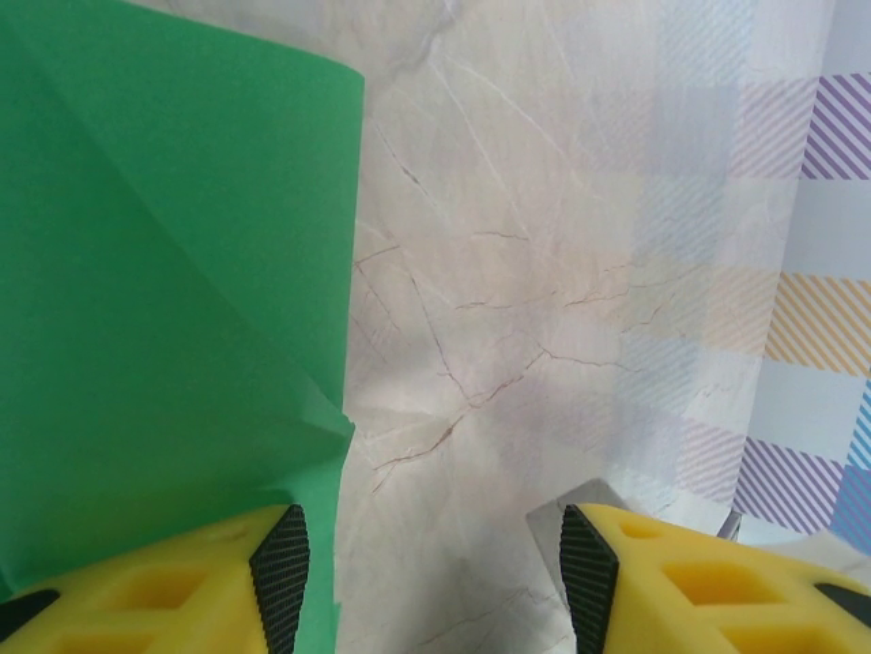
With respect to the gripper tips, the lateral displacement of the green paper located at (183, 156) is 0.033 meters left.
